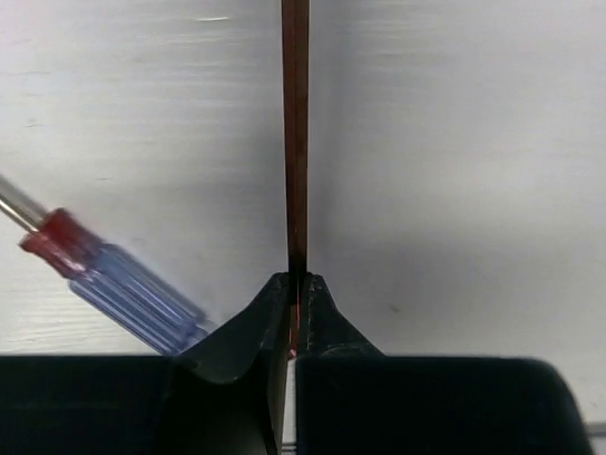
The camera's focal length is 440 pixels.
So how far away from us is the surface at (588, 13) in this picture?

Approximately 0.111 m.

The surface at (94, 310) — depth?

Somewhere near 0.169 m.

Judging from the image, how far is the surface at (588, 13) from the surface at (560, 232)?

Straight line: 0.073 m.

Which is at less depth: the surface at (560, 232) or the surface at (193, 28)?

Going with the surface at (193, 28).

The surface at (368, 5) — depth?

That's 0.109 m.

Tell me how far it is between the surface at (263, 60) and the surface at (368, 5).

The distance is about 0.030 m.

